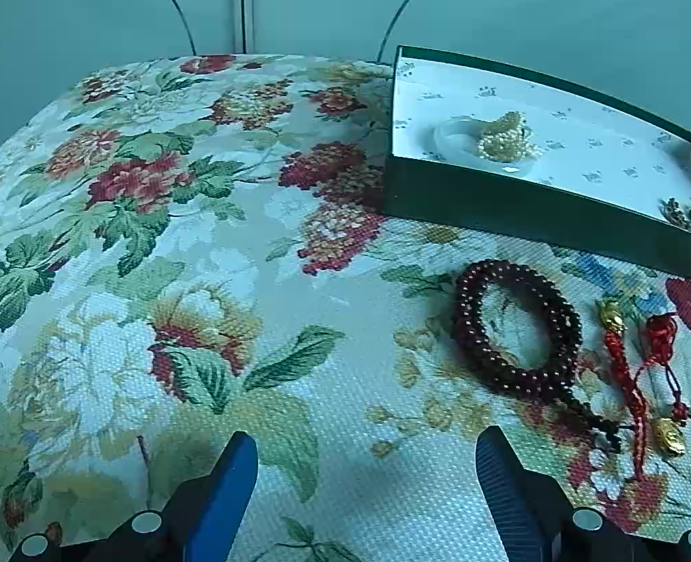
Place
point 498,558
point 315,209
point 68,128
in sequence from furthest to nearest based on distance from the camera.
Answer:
point 68,128 > point 315,209 > point 498,558

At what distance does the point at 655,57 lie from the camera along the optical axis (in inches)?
12.98

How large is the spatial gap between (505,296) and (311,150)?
0.489 ft

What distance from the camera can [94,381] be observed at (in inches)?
5.65

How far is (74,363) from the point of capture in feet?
0.485

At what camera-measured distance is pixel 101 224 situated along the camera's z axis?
0.207 metres

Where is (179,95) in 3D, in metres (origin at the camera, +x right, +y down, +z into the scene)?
(-0.147, -0.168, 0.325)

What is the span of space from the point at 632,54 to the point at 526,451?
464 millimetres

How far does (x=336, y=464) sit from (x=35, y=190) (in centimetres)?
27.6

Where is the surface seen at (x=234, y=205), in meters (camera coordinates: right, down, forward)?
(-0.059, -0.041, 0.216)

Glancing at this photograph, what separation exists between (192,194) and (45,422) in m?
0.143

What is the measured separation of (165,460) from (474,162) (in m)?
0.224

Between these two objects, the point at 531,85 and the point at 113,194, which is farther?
the point at 531,85

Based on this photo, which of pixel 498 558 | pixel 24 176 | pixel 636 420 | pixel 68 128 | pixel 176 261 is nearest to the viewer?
pixel 498 558

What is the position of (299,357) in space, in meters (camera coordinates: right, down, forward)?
(-0.018, 0.029, 0.156)

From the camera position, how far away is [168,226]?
204 mm

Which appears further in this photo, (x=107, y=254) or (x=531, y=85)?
(x=531, y=85)

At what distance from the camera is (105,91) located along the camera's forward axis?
0.349 meters

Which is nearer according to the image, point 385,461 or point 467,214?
point 385,461

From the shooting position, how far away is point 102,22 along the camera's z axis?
0.403 metres

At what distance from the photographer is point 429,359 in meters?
0.158

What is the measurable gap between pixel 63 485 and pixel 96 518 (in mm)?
20

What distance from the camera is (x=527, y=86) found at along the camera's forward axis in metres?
0.329
